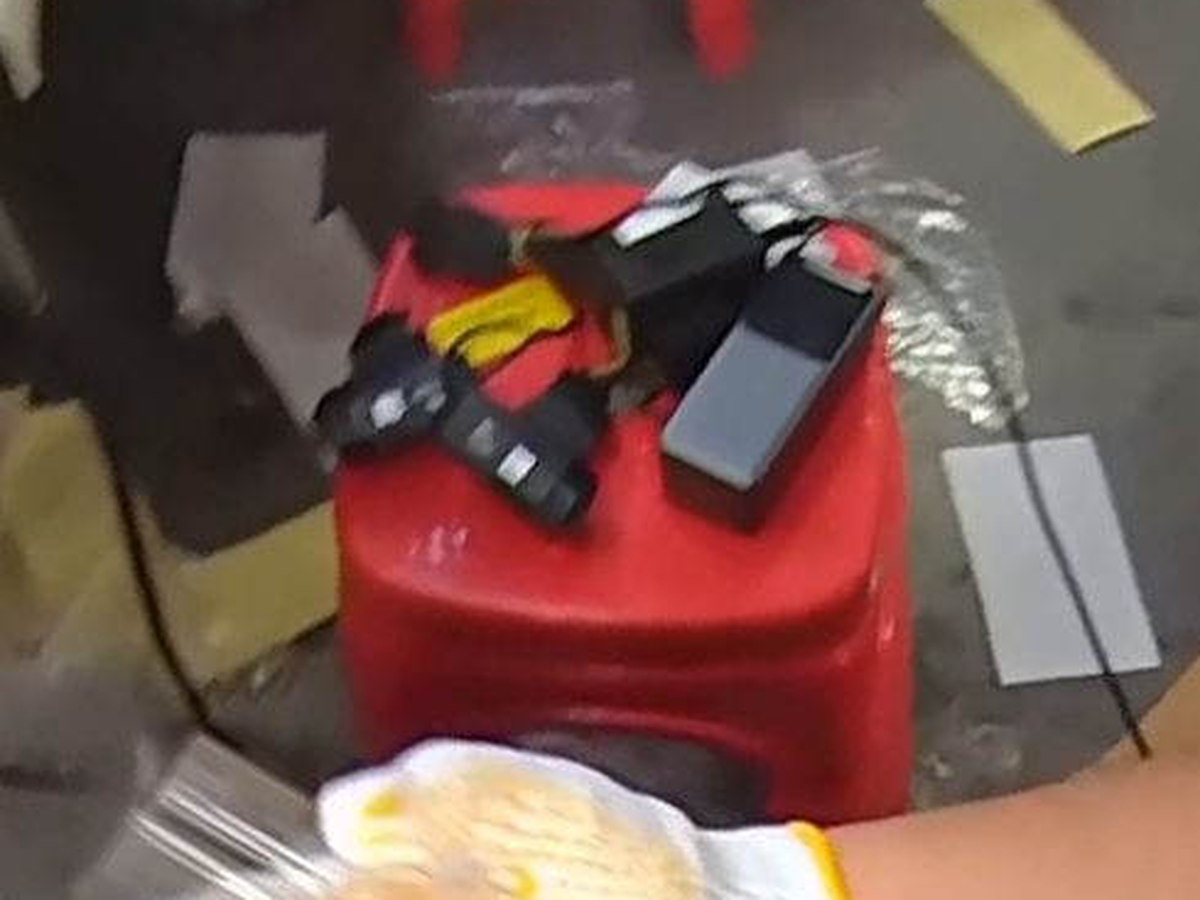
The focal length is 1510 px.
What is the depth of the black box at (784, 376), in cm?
70.6
